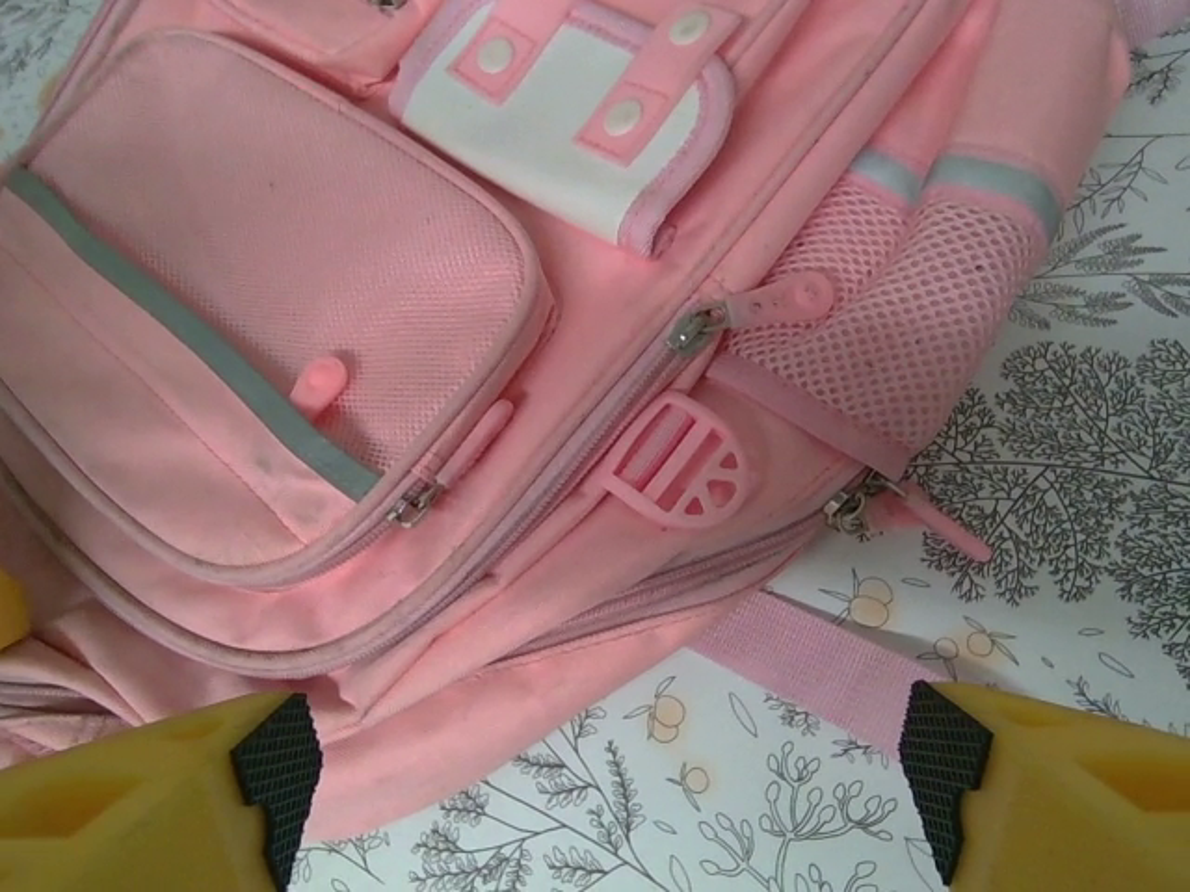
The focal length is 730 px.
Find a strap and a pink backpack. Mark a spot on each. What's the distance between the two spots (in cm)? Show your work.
Strap: pixel (819, 660), depth ≈ 20.9 cm
Pink backpack: pixel (465, 389), depth ≈ 19.2 cm
Difference in the image plane ≈ 12.5 cm
Depth difference = 20.9 - 19.2 = 1.7 cm
Distance = √(difference in the image plane² + depth difference²) = √(12.5² + 1.7²) = 12.6 cm
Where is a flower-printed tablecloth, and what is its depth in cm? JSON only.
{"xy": [1097, 428], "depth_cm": 21.3}
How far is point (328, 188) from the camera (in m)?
0.23
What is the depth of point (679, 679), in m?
0.22
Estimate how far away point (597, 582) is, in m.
0.17
